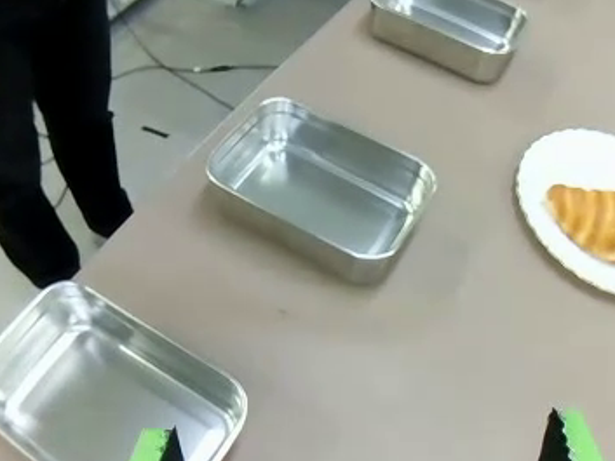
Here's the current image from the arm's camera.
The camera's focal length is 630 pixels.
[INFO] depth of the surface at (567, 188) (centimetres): 59.7
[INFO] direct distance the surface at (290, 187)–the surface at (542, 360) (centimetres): 28.2
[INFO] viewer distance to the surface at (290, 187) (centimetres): 59.9
